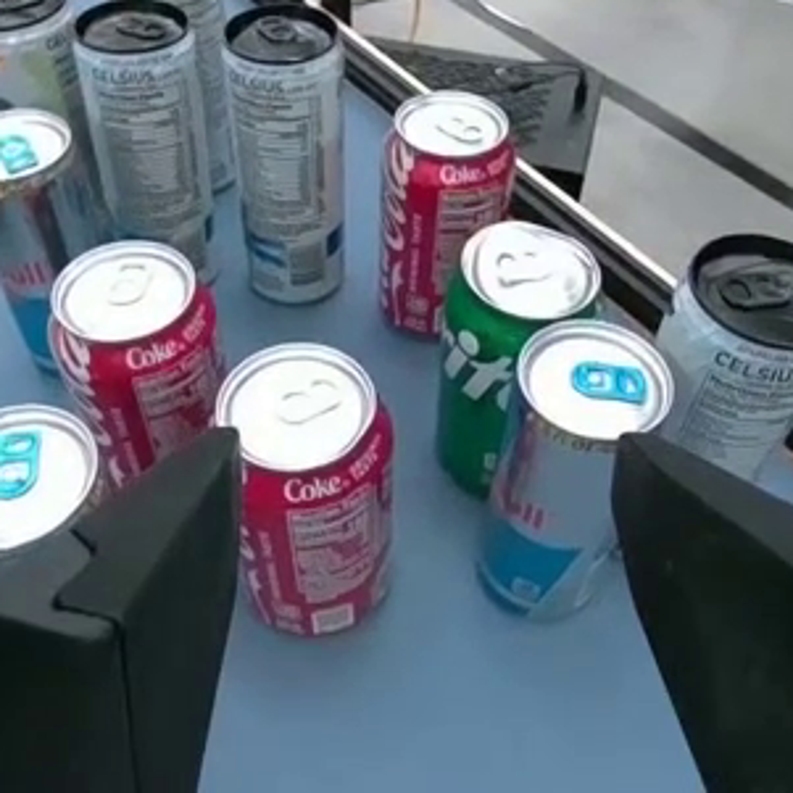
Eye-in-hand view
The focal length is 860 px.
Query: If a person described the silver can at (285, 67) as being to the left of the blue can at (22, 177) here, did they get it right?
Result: No
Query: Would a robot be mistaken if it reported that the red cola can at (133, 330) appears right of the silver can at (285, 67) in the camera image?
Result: Yes
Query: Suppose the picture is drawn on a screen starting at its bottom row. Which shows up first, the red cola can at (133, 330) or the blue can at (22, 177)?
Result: The red cola can
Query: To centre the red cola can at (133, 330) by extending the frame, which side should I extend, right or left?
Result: Left
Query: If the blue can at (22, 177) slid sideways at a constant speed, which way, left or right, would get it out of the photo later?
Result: Right
